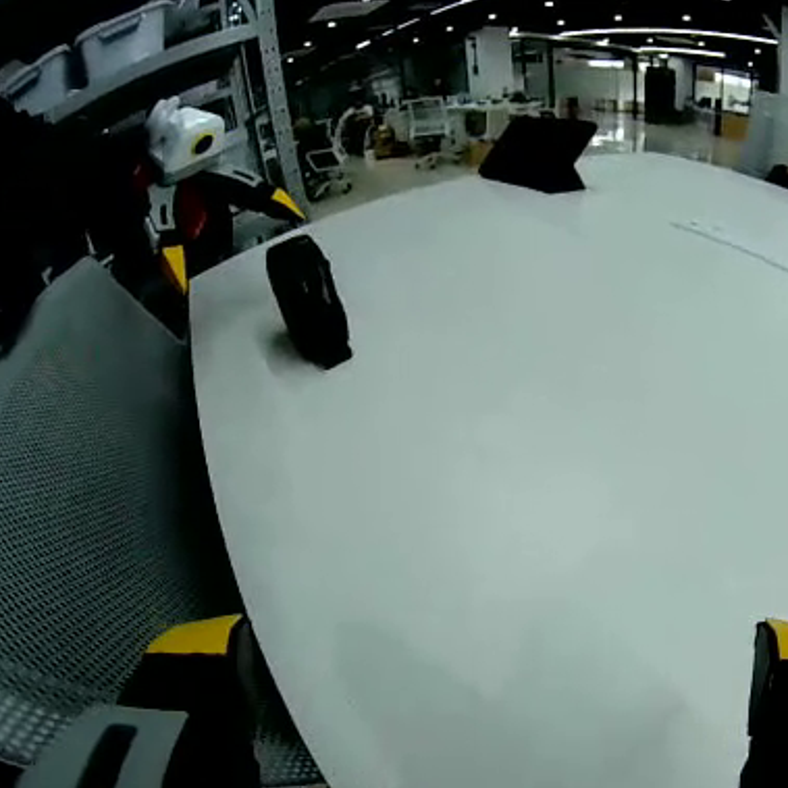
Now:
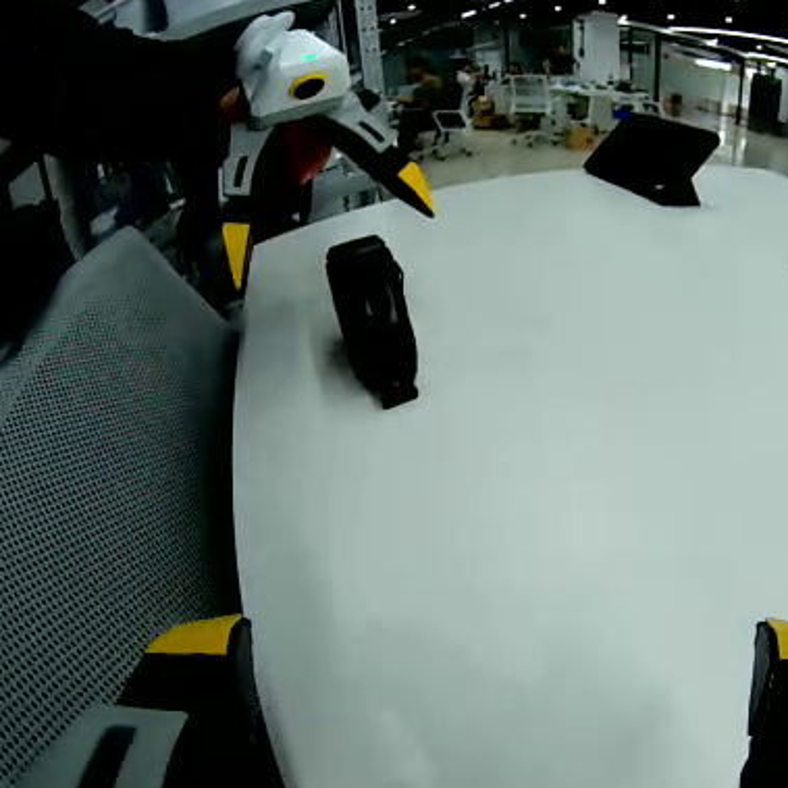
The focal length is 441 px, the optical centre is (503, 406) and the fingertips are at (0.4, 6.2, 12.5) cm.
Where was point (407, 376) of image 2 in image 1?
[342, 342]
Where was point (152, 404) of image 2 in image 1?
[124, 401]
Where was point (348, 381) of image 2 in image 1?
[291, 358]
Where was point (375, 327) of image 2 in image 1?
[311, 305]
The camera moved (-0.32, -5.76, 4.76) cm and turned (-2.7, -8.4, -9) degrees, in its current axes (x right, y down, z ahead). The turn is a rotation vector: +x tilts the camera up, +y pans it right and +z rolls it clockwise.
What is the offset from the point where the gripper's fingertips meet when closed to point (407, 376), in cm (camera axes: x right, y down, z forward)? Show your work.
Match in image 1: (342, 342)
Lens distortion: too large to triangulate
Estimated depth ≈ 27.2 cm
Right of the camera = (x − centre x) × depth ÷ focal length = (407 − 503) × 27.2 ÷ 441 = -5.9 cm
Down from the camera = (y − centre y) × depth ÷ focal length = (376 − 406) × 27.2 ÷ 441 = -1.9 cm
Offset = (right, down, depth) − fingertips = (-5.9, -1.9, 27.2) − (0.4, 6.2, 12.5) = (-6.3, -8.1, 14.7) cm
Would the fingertips close on that exact spot? no
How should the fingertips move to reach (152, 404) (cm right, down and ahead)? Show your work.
Match in image 1: (124, 401)
Lens distortion: too large to triangulate
Estimated depth ≈ 22.9 cm
Right of the camera ≈ -23.7 cm
Down from the camera ≈ -0.2 cm
Offset = (right, down, depth) − fingertips = (-23.7, -0.2, 22.9) − (0.4, 6.2, 12.5) = (-24.1, -6.4, 10.4) cm
Would the fingertips close on that exact spot? no
